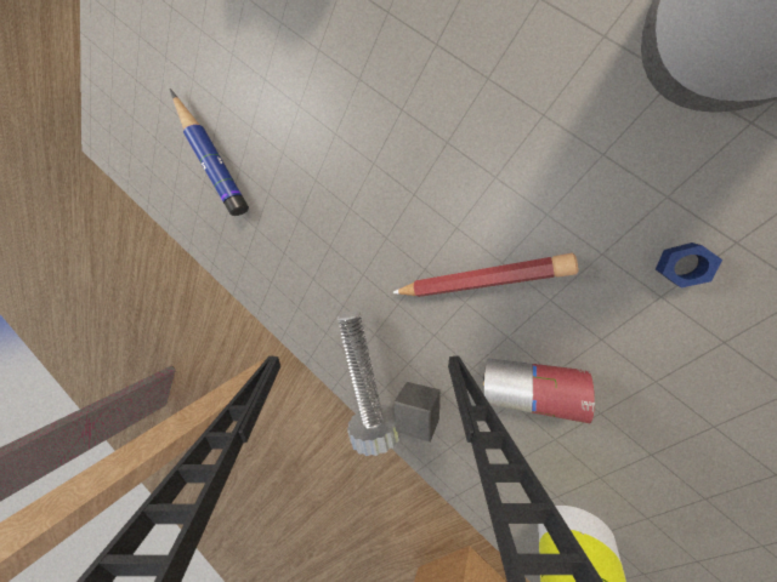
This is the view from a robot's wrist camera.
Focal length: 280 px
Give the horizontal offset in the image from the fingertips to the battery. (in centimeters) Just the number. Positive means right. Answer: +8.8
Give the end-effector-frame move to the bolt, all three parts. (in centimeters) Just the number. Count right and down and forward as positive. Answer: +0.0, +9.0, +3.3
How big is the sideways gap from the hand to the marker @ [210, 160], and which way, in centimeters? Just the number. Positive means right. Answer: -11.9
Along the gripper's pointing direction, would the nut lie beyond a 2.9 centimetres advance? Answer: nope
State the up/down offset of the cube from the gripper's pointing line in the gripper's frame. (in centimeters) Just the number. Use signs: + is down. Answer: +6.7
